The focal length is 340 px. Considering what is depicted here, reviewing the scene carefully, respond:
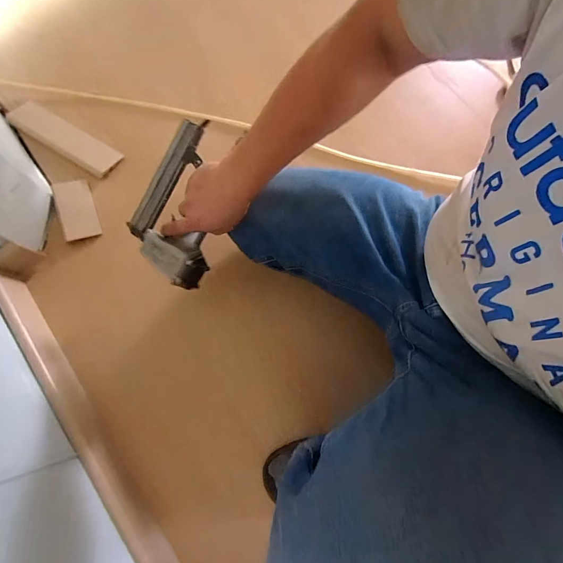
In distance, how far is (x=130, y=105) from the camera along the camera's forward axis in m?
0.77

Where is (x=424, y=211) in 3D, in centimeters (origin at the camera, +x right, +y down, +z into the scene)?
(21.1, -10.3, 50.8)

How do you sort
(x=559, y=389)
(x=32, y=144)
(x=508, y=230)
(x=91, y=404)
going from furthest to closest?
(x=32, y=144), (x=91, y=404), (x=508, y=230), (x=559, y=389)

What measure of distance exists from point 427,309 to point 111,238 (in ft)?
1.94

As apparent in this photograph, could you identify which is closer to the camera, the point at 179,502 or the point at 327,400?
the point at 179,502

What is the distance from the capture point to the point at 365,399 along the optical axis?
25.12 inches

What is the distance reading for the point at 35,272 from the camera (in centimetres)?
65.2

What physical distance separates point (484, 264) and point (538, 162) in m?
0.08

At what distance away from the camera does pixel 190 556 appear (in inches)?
20.26

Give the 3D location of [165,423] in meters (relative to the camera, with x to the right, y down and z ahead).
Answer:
(-0.202, 0.248, 0.598)

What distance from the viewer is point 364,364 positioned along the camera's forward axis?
0.66 metres

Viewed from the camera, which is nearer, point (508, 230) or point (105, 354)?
point (508, 230)

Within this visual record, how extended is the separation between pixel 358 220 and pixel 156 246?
1.031 ft

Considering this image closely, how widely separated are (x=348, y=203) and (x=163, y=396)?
0.46m

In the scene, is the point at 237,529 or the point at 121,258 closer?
the point at 237,529

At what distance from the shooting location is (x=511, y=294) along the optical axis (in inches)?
10.06

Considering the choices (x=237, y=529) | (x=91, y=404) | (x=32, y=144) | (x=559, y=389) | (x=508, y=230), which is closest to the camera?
(x=559, y=389)

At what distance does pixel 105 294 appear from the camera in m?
0.64

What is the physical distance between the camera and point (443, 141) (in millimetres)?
750

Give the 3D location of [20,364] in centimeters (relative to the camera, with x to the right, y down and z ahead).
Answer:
(-44.0, 14.1, 57.9)

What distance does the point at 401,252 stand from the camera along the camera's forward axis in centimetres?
47.3

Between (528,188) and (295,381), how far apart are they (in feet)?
1.66

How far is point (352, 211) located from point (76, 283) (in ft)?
1.67
